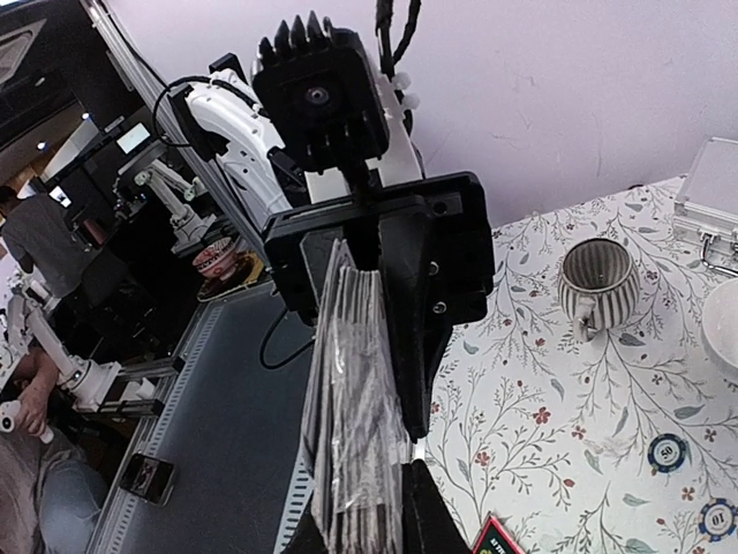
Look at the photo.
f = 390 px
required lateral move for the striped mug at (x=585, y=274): right
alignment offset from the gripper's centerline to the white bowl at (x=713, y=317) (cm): right 33.8, down 7.2
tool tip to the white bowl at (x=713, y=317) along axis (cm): 17.6
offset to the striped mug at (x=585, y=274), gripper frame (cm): right 25.2, down 8.8, forward 31.4
